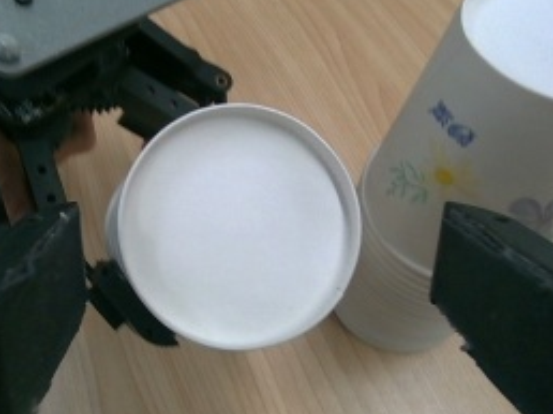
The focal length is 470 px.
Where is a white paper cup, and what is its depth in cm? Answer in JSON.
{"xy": [232, 226], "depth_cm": 12.4}
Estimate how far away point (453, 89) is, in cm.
11.7
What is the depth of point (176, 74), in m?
0.192
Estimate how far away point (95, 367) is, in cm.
25.1
